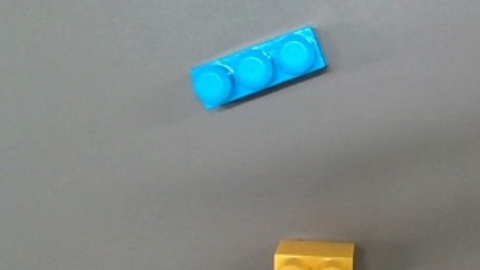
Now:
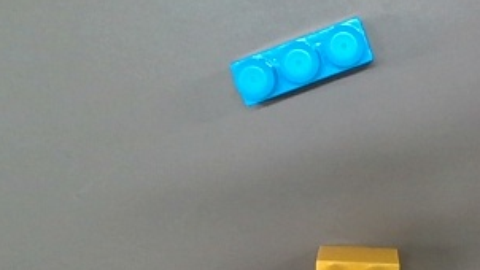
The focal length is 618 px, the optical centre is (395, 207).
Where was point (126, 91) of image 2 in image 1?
[95, 93]
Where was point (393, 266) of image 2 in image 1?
[347, 259]
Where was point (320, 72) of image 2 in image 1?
[274, 78]
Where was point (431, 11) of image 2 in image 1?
[383, 20]
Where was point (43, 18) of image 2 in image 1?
[16, 24]
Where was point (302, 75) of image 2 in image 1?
[256, 81]
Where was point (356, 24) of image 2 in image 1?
[308, 33]
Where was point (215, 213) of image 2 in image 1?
[180, 209]
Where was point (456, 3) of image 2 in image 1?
[407, 13]
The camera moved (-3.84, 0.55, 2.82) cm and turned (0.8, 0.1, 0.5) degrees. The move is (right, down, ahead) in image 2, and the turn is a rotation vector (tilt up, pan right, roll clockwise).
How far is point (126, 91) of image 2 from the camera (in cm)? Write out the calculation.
Same point in image 1: (95, 93)
Lens distortion: small
Without the rotation = (95, 93) rotated by (-0.8, -0.1, -0.5) degrees = (93, 104)
Disparity in x = 93 - 126 = -33 px
Pixels from centre = 93 - 395 = -302 px
Depth = (focal length * move right - pixels from centre * move ahead) / disparity = (618 * (-3.84) - (-302) * 2.82) / (-33) = (-2373.12 - (-851.64)) / (-33) = -1521.48 / (-33) = 46.1 cm
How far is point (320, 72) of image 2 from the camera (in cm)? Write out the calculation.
Same point in image 1: (274, 78)
Lens distortion: small
Without the rotation = (274, 78) rotated by (-0.8, -0.1, -0.5) degrees = (272, 88)
Disparity in x = 272 - 320 = -48 px
Pixels from centre = 272 - 395 = -123 px
Depth = (focal length * move right - pixels from centre * move ahead) / disparity = (618 * (-3.84) - (-123) * 2.82) / (-48) = (-2373.12 - (-346.86)) / (-48) = -2026.26 / (-48) = 42.2 cm
